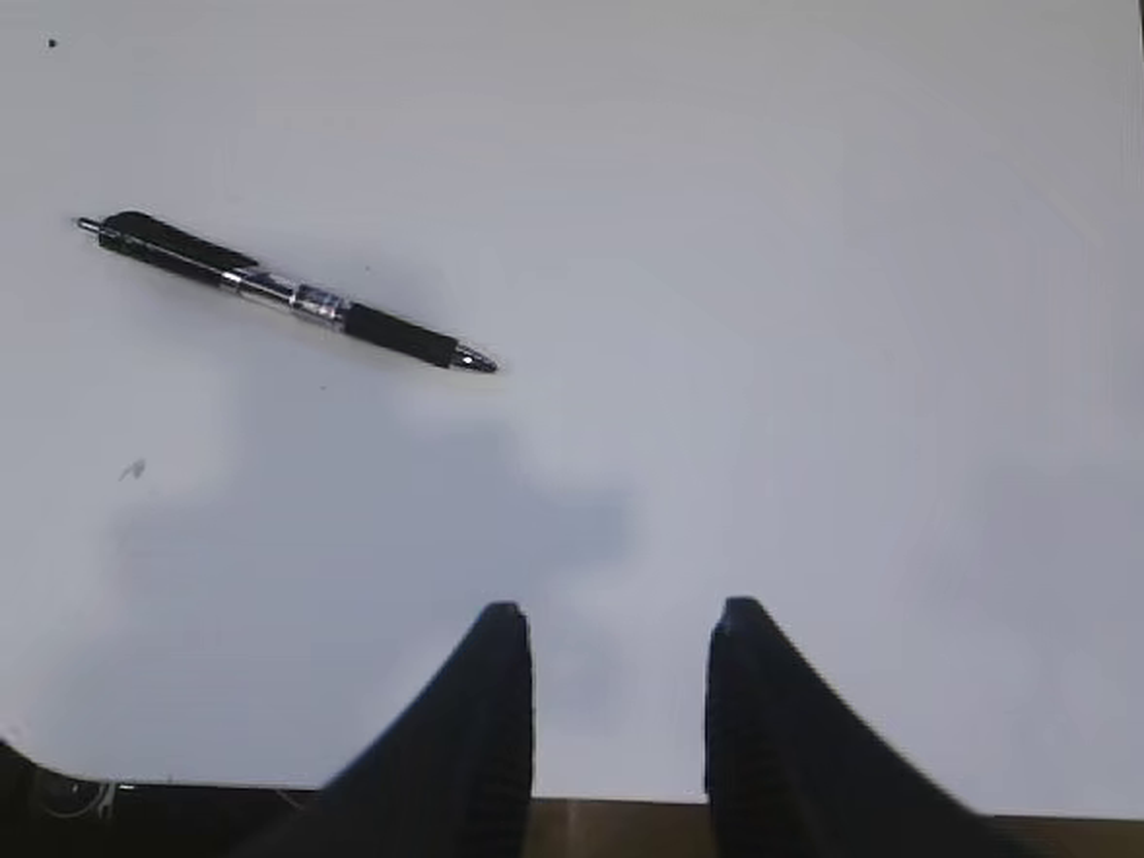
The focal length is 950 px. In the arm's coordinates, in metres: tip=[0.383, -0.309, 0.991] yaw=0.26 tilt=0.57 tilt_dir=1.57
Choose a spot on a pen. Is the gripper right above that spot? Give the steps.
Pen: pixel (131, 233)
Spot straight below the gripper: (506, 577)
Error right in the image ≈ -0.124 m
Error up in the image ≈ 0.117 m
Image right, in the arm's axes = (cos(yaw), sin(yaw)) = (cos(0.26), sin(0.26)) = (0.966, 0.257)
Image up, in the arm's axes = (-sin(yaw), cos(yaw)) = (-0.257, 0.966)
Move = error right × image right + error up × image up = -0.124 × (0.966, 0.257) + 0.117 × (-0.257, 0.966) = (-0.150, 0.081) m
New position = tip + move = (0.383, -0.309) + (-0.150, 0.081) = (0.233, -0.228) m
Length of the move = √((-0.150)² + 0.081²) = 0.170 m
Lined up (within 0.02 m)? 0.170 ≥ 0.02, so no
